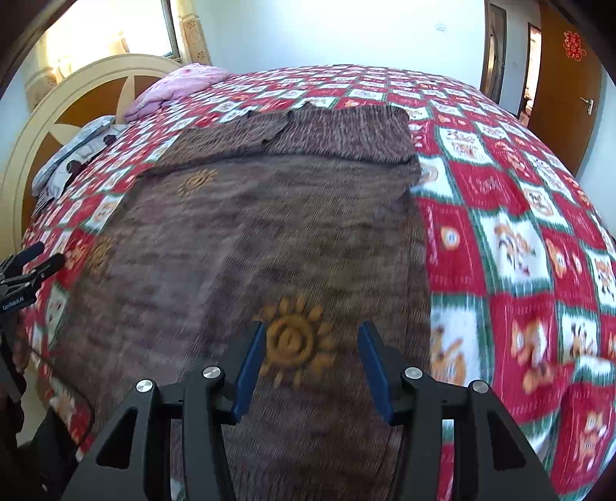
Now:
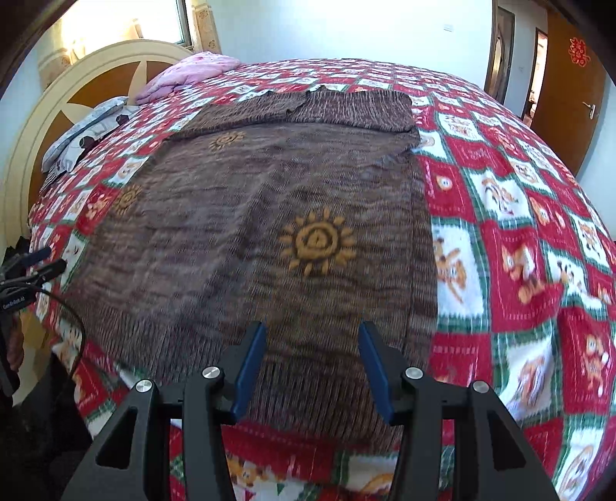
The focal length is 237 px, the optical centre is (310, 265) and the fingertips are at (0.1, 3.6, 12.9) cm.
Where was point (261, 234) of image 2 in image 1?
[226, 329]
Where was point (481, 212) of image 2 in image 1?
[492, 278]
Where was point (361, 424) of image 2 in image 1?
out of view
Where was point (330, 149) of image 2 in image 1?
[311, 197]
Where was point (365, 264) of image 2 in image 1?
[345, 371]
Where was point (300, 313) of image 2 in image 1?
[271, 428]
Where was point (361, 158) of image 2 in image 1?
[348, 209]
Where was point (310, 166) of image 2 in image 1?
[285, 226]
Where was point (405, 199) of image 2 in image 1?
[401, 278]
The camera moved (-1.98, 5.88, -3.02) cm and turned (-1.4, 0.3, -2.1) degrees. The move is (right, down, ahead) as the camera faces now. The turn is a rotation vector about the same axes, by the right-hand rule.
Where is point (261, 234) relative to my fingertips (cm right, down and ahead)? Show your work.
In image 1: (226, 329)
Lens distortion: small
Without the rotation = (226, 329) rotated by (1.4, -0.3, 2.1) degrees = (223, 320)
Disparity in y = 320 - 234 = 86 px
Pixels from centre = 320 - 265 = 55 px
Depth = (focal length * move down - pixels from centre * move ahead) / disparity = (237 * 5.88 - 55 * (-3.02)) / 86 = (1393.56 - (-166.1)) / 86 = 1559.66 / 86 = 18.1 cm
Right of the camera = (x - centre x) * depth / focal length = (261 - 310) * 18.1 / 237 = -3.7 cm
Down from the camera = (y - centre y) * depth / focal length = (234 - 265) * 18.1 / 237 = -2.4 cm
Offset = (right, down, depth) - fingertips = (-3.7, -2.4, 18.1) - (0.1, 3.6, 12.9) = (-3.8, -6.0, 5.2) cm
If I closed now, would that point be between the fingertips? no
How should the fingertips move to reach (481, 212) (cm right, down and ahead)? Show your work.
In image 1: (492, 278)
Lens distortion: too large to triangulate
Depth ~ 16.8 cm
Right of the camera ~ 15.3 cm
Down from the camera ~ -4.8 cm
Offset = (right, down, depth) - fingertips = (15.3, -4.8, 16.8) - (0.1, 3.6, 12.9) = (15.2, -8.4, 3.9) cm
If I closed now, would that point be between the fingertips? no
